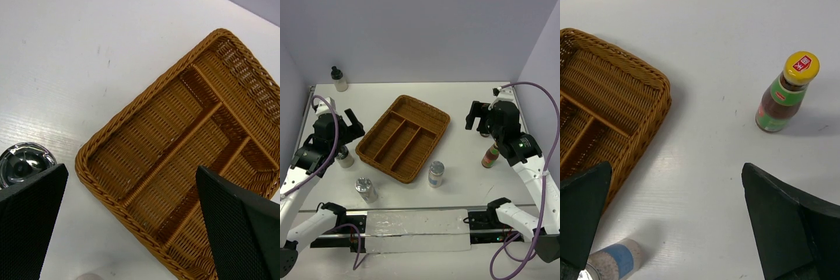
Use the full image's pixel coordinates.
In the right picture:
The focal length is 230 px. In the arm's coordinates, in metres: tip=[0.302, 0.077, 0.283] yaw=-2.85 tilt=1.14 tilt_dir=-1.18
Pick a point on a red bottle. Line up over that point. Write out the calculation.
Red bottle: at (786, 93)
Going straight down, the gripper lands at: (713, 187)
Gap right in the picture ≈ 0.101 m
Gap up in the picture ≈ 0.099 m
Picture right, in the arm's axes = (cos(yaw), sin(yaw)) = (cos(-2.85), sin(-2.85)) = (-0.958, -0.287)
Picture up, in the arm's axes = (-sin(yaw), cos(yaw)) = (0.287, -0.958)
Move = gap right × picture right + gap up × picture up = 0.101 × (-0.958, -0.287) + 0.099 × (0.287, -0.958) = (-0.068, -0.124) m
Target = tip + move = (0.302, 0.077) + (-0.068, -0.124) = (0.234, -0.047) m
Distance to move = √((-0.068)² + (-0.124)²) = 0.141 m
Lined up before the move (within 0.02 m)? 0.141 ≥ 0.02, so no
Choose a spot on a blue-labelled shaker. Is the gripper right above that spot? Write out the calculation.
Blue-labelled shaker: at (612, 261)
Going straight down, the gripper lands at: (713, 187)
Gap right in the picture ≈ -0.128 m
Gap up in the picture ≈ -0.102 m
Picture right, in the arm's axes = (cos(yaw), sin(yaw)) = (cos(-2.85), sin(-2.85)) = (-0.958, -0.287)
Picture up, in the arm's axes = (-sin(yaw), cos(yaw)) = (0.287, -0.958)
Move = gap right × picture right + gap up × picture up = -0.128 × (-0.958, -0.287) + (-0.102) × (0.287, -0.958) = (0.093, 0.134) m
Target = tip + move = (0.302, 0.077) + (0.093, 0.134) = (0.395, 0.211) m
Distance to move = √(0.093² + 0.134²) = 0.163 m
Lined up (within 0.02 m)? 0.163 ≥ 0.02, so no
